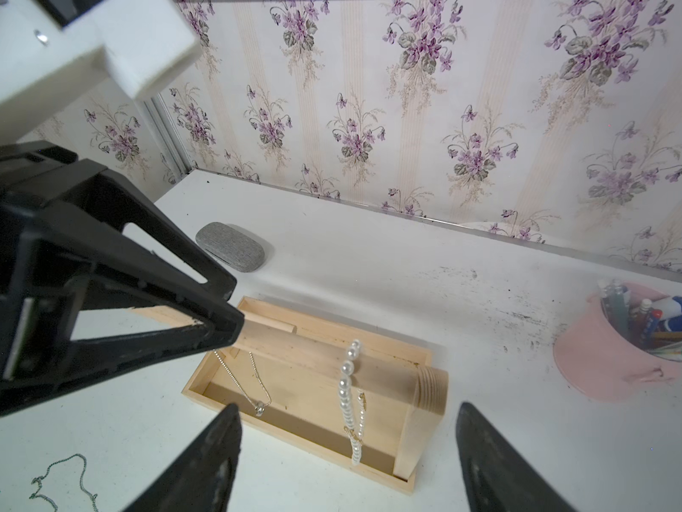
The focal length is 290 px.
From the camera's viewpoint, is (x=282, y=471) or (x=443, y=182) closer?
(x=282, y=471)

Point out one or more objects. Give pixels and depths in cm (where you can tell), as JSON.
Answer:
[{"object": "jewelry display stand", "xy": [298, 437], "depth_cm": 33.5}, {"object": "pearl necklace", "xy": [345, 385]}, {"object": "grey oval case", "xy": [231, 245], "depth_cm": 54.9}, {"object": "small pendant", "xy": [259, 408], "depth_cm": 38.9}]

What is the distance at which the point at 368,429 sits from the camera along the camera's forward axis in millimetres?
365

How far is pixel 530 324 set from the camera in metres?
0.441

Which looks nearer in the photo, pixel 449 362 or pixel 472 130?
pixel 449 362

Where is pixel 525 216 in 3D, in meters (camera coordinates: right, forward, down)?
(0.359, 0.554, -0.071)

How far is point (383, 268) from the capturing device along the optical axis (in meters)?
0.533

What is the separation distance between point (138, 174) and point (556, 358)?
96.4 centimetres

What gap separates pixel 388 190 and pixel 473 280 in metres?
0.256

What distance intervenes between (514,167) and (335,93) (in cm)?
35.1

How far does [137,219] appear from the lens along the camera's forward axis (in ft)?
0.458

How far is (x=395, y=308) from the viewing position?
0.476 metres

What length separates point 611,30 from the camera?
35.6cm

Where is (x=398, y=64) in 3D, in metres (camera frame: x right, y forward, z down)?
(0.096, 0.476, -0.297)

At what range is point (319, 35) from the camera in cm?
49.4

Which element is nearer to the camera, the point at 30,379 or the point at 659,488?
the point at 30,379

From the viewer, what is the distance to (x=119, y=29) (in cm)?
8.5

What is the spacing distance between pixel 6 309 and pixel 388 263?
49.2 cm
